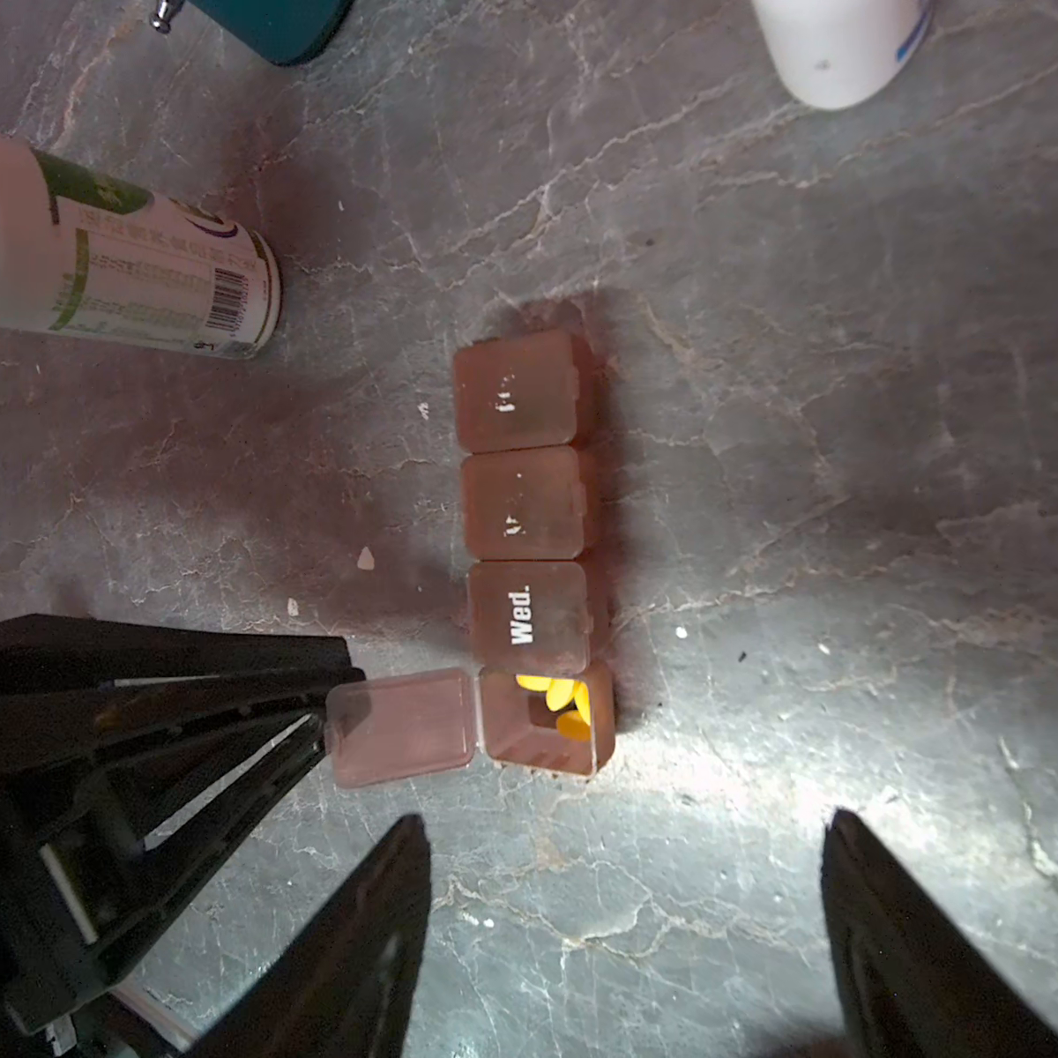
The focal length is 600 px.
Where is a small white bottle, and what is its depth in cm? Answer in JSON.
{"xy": [38, 244], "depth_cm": 16.9}
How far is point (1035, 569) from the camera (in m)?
0.13
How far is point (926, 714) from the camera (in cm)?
14.2
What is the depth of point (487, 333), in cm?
19.2
